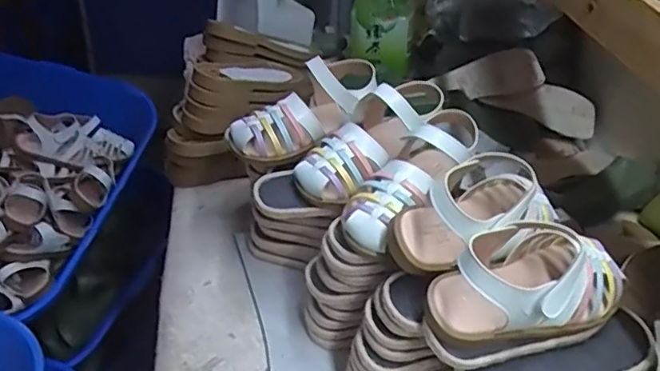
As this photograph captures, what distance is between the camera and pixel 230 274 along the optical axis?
585 millimetres

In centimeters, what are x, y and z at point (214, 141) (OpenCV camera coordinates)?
(-12.8, -4.8, 63.0)

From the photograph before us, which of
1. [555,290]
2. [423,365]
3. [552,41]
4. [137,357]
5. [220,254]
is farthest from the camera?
[137,357]

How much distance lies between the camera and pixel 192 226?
2.096ft

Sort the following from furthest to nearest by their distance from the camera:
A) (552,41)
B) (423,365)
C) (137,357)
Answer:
1. (137,357)
2. (552,41)
3. (423,365)

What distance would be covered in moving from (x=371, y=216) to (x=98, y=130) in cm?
79.8

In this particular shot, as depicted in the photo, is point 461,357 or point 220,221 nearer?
point 461,357

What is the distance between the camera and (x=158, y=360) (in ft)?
1.66

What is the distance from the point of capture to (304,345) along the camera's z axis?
20.51 inches

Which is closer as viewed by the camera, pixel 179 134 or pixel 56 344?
pixel 179 134

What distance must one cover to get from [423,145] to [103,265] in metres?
0.79

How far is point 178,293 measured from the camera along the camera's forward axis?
22.15 inches

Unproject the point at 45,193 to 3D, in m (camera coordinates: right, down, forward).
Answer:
(-0.467, 0.014, 0.931)

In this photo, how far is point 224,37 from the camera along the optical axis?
0.71 meters

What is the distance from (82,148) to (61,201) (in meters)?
0.11

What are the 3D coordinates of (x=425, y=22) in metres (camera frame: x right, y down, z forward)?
(0.144, -0.246, 0.858)

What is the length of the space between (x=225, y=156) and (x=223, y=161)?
11 mm

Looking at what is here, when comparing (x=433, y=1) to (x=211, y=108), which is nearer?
(x=211, y=108)

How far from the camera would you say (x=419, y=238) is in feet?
1.34

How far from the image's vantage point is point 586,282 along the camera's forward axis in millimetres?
384

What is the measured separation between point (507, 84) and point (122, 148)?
0.71 m

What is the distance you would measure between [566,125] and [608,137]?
5.9 cm

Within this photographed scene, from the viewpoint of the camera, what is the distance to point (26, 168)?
3.245 ft
